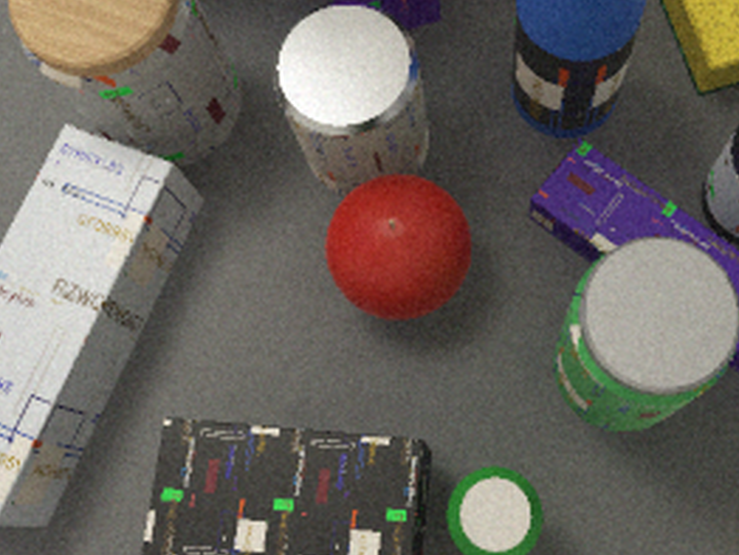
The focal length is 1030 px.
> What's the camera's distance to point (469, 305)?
589 mm
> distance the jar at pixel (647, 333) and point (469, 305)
173 mm
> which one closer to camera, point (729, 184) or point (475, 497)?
Point (475, 497)
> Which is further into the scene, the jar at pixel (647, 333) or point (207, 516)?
Point (207, 516)
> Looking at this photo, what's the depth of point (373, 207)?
534 mm
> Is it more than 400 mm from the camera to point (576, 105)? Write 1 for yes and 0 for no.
1
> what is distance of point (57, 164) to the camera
565 mm
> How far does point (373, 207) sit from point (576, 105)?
128 mm
